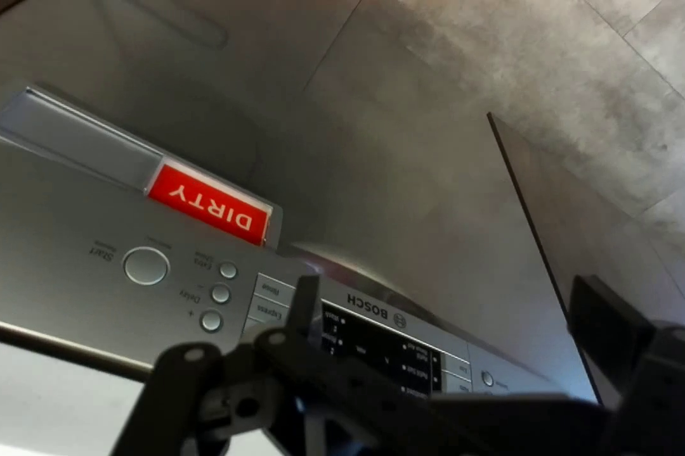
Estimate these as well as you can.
> If I flick the red DIRTY tag seen at (x=208, y=202) sideways toward whichever left-or-right border of the image is farthest, does it go right or left?
right
> If this photo were mirrored horizontally, which would appear on the right, the large round Start button seen at (x=147, y=266) or the display?
the large round Start button
> Using column numbers that increase to the right, is the column of the large round Start button seen at (x=147, y=266) the smaller number compared with the display?
yes
